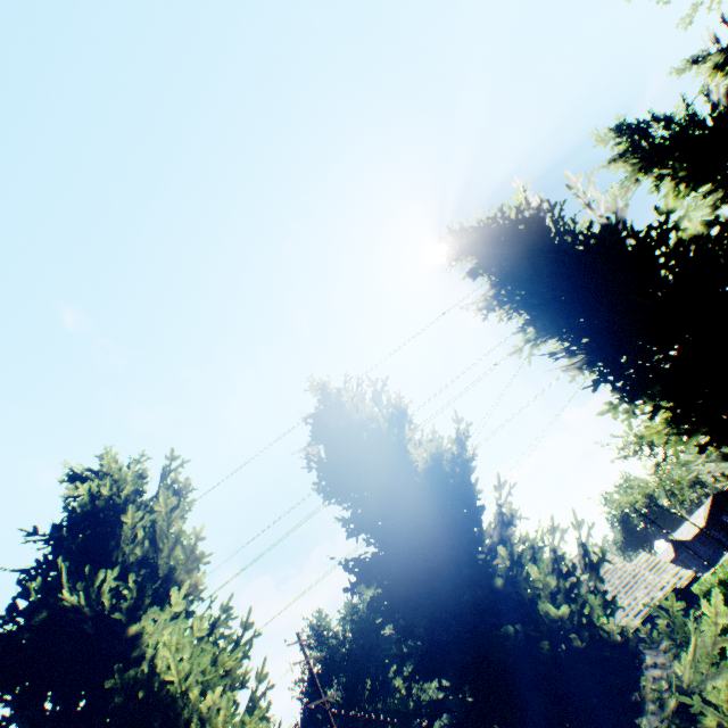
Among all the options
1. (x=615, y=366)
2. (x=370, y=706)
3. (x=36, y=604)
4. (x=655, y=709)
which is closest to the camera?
(x=655, y=709)

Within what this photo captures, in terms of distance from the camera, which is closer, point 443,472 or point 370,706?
point 443,472

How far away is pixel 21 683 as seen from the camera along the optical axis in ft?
17.8

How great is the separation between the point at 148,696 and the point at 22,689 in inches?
69.7

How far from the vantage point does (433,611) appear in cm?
459

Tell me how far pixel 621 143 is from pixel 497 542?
11.2 meters

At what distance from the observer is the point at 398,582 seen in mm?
5141

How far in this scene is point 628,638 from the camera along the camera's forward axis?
3.55 metres

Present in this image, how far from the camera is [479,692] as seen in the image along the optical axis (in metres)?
3.58

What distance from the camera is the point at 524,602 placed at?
3.95 meters

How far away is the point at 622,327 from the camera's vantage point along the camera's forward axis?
22.0 ft

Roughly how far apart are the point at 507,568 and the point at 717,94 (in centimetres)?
1196

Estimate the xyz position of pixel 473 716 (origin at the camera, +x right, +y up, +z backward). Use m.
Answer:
(1.03, -3.31, -3.42)

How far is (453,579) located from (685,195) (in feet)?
35.6

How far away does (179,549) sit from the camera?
6.86 metres

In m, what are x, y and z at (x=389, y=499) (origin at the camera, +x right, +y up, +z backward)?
(0.36, -1.90, -5.09)

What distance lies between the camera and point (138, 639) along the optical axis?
5.52 metres

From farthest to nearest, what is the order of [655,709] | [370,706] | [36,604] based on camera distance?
1. [370,706]
2. [36,604]
3. [655,709]

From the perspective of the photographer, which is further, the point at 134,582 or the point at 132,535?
the point at 132,535

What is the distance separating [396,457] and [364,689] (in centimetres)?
7244

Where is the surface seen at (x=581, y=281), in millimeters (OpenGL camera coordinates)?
(3873, 1466, -6473)

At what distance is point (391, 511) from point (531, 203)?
283 inches
